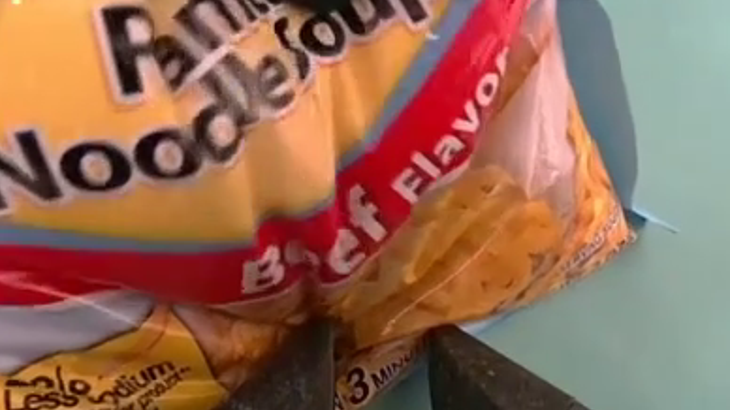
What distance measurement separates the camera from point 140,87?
0.219ft

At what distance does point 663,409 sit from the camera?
0.341ft

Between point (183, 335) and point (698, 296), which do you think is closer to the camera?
point (183, 335)

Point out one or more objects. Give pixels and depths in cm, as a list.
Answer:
- beef packet [189,181]: 7.2 cm

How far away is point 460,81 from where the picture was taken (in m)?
0.084

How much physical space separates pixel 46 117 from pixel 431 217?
55 millimetres

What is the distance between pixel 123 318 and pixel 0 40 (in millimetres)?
39

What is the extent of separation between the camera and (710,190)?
4.66 inches

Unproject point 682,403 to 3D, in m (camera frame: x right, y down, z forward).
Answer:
(0.054, 0.034, 0.105)

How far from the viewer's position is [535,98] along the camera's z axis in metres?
0.096

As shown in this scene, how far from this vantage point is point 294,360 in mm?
85

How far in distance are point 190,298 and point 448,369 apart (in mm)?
39

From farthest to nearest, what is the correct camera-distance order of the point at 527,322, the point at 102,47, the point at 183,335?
1. the point at 527,322
2. the point at 183,335
3. the point at 102,47

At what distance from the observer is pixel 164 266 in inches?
3.06

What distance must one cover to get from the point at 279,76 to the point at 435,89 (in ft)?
0.072

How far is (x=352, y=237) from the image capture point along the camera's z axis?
0.089 m

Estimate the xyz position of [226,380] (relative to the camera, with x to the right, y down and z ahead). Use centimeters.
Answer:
(-2.1, 2.7, 9.0)

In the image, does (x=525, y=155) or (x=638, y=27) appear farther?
(x=638, y=27)
